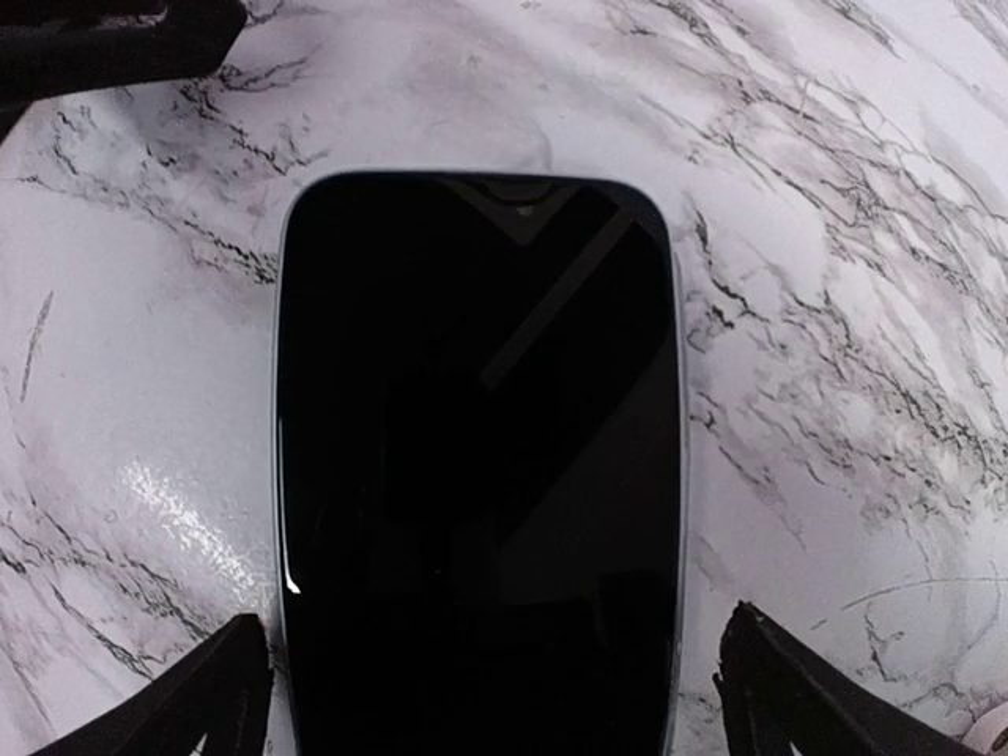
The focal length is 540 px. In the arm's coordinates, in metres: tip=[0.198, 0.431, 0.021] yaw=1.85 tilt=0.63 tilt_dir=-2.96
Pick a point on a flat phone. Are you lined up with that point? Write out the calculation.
Flat phone: pixel (481, 441)
Spot straight below the gripper: (497, 648)
Offset right in the image ≈ -0.002 m
Offset up in the image ≈ 0.039 m
Image right, in the arm's axes = (cos(yaw), sin(yaw)) = (cos(1.85), sin(1.85)) = (-0.276, 0.961)
Image up, in the arm's axes = (-sin(yaw), cos(yaw)) = (-0.961, -0.276)
Move = offset right × image right + offset up × image up = -0.002 × (-0.276, 0.961) + 0.039 × (-0.961, -0.276) = (-0.037, -0.013) m
New position = tip + move = (0.198, 0.431) + (-0.037, -0.013) = (0.161, 0.418) m
Length of the move = √((-0.037)² + (-0.013)²) = 0.039 m
Lined up (within 0.02 m)? 0.039 ≥ 0.02, so no
